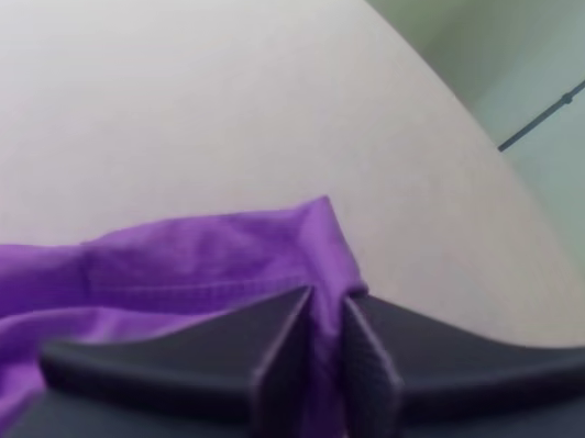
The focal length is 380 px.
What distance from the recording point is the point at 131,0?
0.797 feet

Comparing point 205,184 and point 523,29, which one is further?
point 523,29

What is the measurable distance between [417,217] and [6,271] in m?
0.256

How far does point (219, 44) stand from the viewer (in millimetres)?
262

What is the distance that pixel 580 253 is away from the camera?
1266 millimetres

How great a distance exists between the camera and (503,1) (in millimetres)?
1190

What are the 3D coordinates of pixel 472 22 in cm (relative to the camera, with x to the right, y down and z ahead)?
(75.7, -83.8, 132.9)

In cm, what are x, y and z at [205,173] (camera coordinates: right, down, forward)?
(-4.9, -2.5, 20.6)

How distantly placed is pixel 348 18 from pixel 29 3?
0.323m

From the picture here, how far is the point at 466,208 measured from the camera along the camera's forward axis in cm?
30.4

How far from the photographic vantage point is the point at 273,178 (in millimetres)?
226

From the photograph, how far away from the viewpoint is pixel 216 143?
0.718ft

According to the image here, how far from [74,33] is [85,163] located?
110mm

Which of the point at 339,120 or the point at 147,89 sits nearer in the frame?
the point at 147,89

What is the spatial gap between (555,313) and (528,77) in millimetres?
1346

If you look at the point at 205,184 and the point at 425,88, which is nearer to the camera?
the point at 205,184

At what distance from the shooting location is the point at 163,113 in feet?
0.693

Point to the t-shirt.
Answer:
[152,267]
